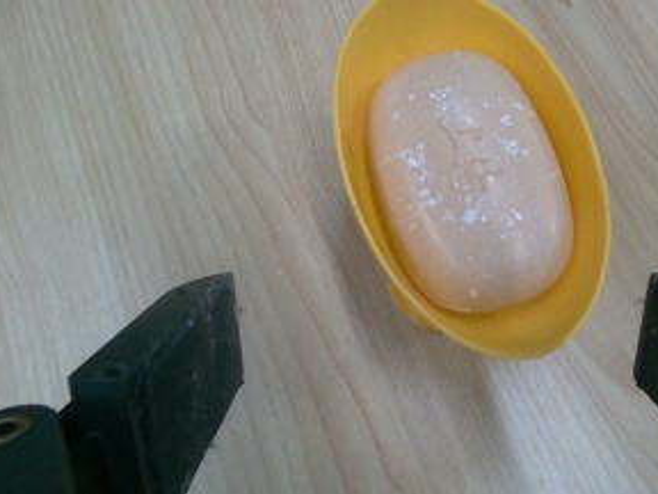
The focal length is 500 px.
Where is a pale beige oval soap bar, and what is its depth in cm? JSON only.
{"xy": [462, 154], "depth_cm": 15.0}
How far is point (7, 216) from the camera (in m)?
0.202
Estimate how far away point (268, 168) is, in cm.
20.7
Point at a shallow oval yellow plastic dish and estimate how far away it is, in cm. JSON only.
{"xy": [405, 28], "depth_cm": 16.9}
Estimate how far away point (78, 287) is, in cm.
19.3
